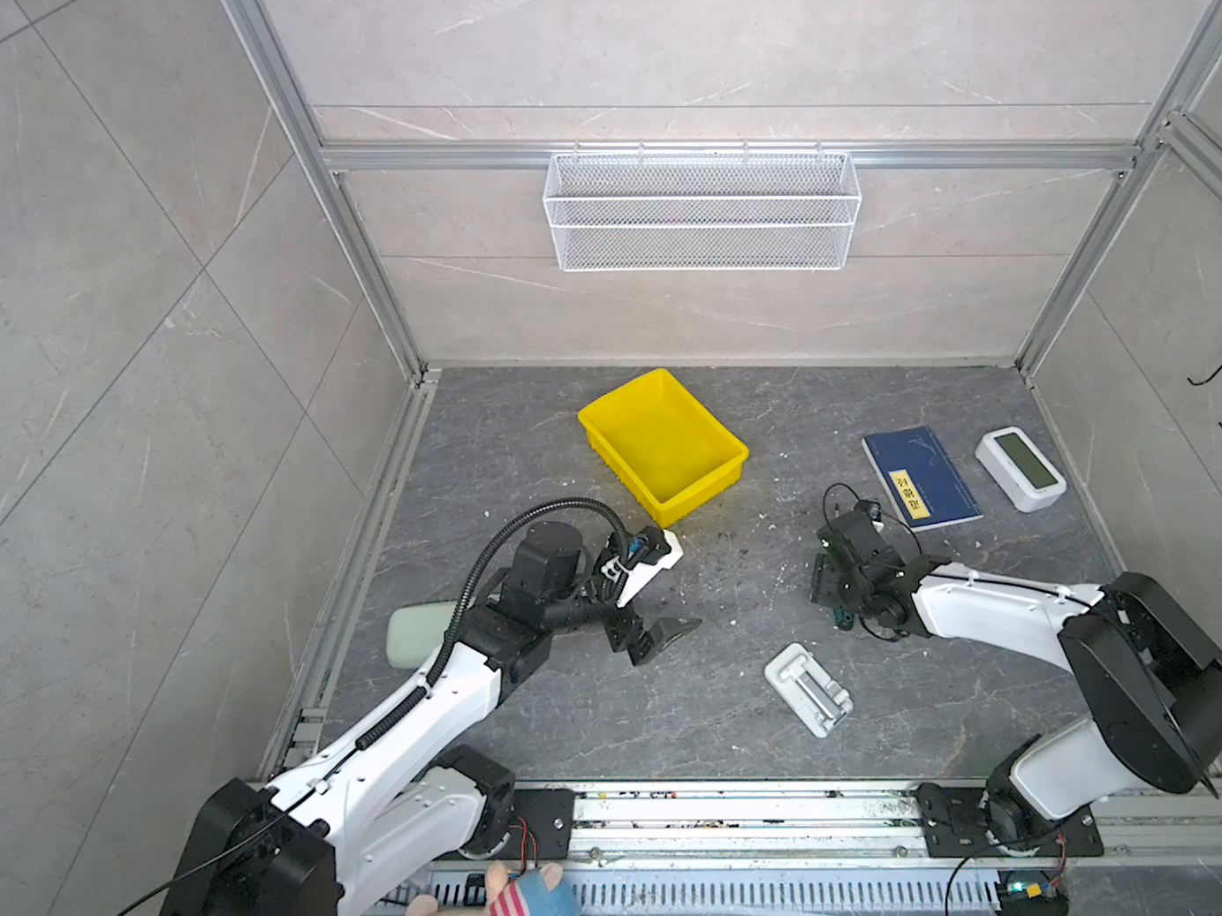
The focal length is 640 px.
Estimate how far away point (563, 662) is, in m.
0.875
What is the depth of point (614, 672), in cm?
86.7
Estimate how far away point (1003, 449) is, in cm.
105.2
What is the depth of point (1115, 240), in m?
1.039
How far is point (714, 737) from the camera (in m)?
0.813
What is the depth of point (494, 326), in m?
1.201
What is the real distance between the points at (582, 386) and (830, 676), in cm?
66.0
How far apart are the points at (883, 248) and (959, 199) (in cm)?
13.4
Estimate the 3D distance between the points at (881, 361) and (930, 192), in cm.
35.8
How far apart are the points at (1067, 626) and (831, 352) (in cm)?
82.5
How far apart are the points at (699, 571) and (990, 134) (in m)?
0.767
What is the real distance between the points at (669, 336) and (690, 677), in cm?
62.4
